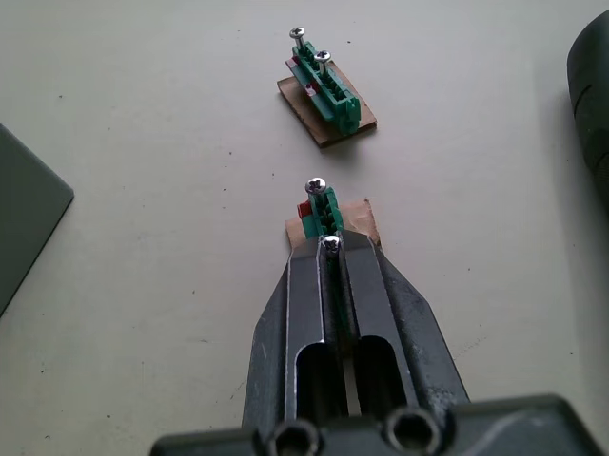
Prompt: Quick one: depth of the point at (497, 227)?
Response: Maybe 11.2 cm.

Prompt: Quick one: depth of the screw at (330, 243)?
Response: Maybe 10.1 cm.

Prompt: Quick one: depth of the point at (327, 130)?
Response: Maybe 13.8 cm.

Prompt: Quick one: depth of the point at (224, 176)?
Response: Maybe 13.3 cm.

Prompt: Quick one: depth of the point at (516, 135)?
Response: Maybe 12.9 cm.

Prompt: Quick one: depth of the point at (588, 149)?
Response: Maybe 11.8 cm.

